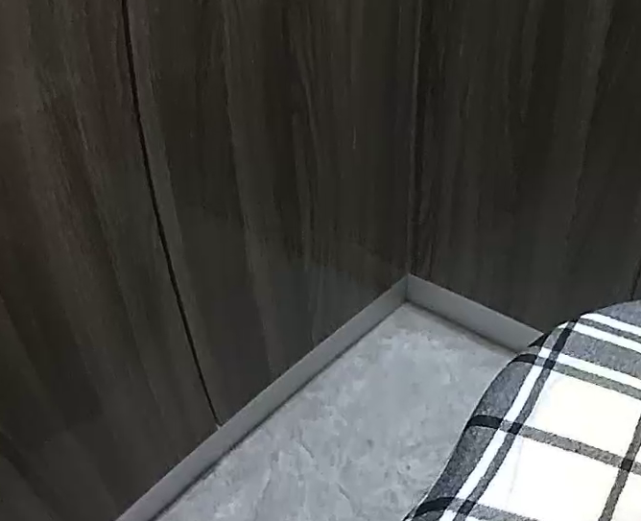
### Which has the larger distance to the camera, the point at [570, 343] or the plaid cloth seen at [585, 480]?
point at [570, 343]

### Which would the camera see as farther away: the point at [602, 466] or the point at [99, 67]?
point at [99, 67]

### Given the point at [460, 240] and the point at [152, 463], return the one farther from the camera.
point at [460, 240]

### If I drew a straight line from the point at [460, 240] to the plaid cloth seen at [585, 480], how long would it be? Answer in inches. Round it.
28

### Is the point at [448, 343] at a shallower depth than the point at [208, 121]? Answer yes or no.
No.

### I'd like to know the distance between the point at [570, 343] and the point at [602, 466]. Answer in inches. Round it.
4

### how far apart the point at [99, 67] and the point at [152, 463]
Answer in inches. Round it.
19

